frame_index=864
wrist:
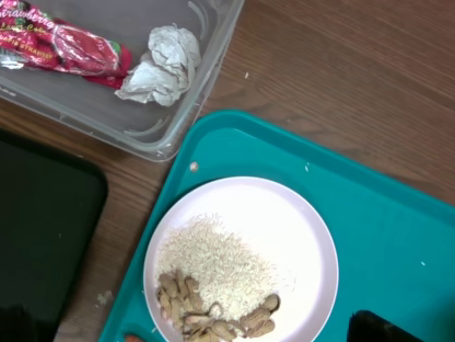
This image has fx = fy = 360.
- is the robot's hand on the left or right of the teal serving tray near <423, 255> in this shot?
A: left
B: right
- A: left
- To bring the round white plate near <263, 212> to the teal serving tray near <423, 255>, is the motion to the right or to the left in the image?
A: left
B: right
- B: right
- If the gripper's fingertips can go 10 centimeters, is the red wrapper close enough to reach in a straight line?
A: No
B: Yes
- A: No
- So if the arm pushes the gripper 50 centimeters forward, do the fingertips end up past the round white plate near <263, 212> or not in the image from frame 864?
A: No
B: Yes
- B: Yes
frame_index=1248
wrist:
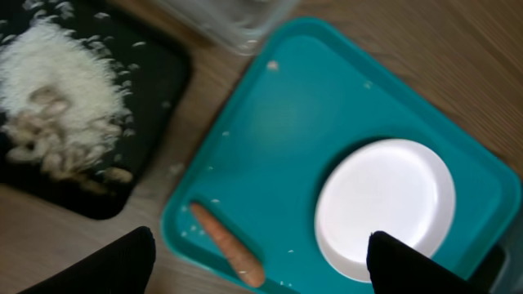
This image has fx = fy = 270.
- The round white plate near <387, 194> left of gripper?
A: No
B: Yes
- A: No
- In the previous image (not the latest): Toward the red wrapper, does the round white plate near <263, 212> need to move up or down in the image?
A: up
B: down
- A: up
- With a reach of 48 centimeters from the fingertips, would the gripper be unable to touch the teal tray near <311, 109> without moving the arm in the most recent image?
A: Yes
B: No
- B: No
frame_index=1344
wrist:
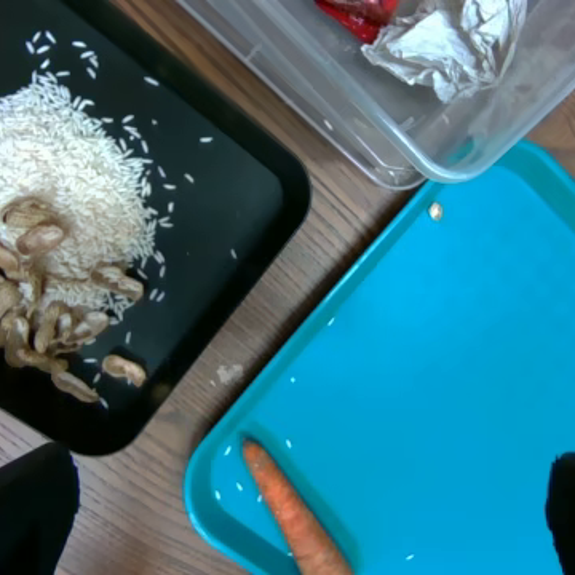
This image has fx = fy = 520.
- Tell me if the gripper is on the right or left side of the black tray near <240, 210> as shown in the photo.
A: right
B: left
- A: right
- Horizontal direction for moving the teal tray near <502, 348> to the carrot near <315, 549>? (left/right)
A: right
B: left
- B: left
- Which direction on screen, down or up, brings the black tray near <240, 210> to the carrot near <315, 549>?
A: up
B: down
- B: down
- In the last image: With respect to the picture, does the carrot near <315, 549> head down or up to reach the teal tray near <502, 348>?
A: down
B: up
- B: up
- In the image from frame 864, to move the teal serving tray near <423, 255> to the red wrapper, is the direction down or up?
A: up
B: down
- A: up
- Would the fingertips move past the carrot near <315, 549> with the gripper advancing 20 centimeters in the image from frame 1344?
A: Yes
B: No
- A: Yes
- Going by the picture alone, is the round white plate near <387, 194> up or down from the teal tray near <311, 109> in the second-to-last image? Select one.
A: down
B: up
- A: down
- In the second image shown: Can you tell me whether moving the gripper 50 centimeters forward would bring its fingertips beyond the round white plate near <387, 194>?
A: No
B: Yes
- B: Yes
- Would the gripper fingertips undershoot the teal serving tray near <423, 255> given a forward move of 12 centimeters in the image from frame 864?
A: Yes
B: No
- A: Yes
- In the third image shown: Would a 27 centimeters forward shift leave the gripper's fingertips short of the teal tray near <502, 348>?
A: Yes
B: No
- B: No
